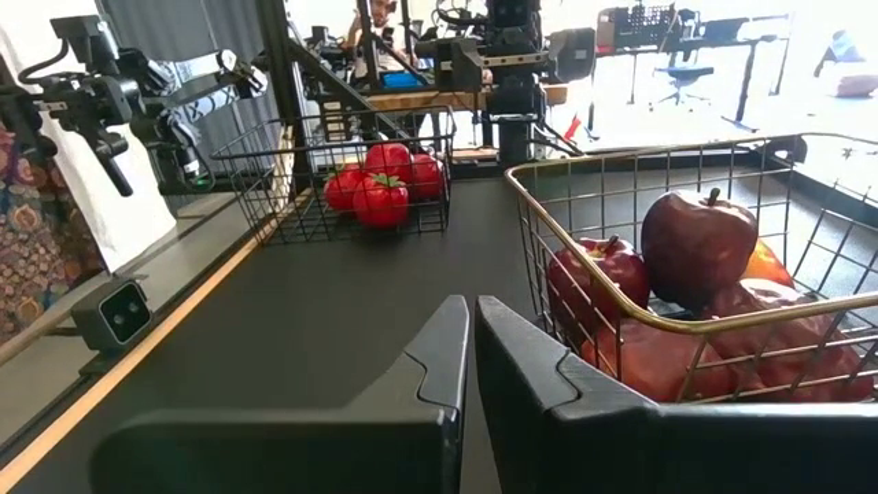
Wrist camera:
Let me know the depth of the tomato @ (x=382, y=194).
55.7 centimetres.
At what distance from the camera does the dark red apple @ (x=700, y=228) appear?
28.3 centimetres.
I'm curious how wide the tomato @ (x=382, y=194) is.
7.0 centimetres.
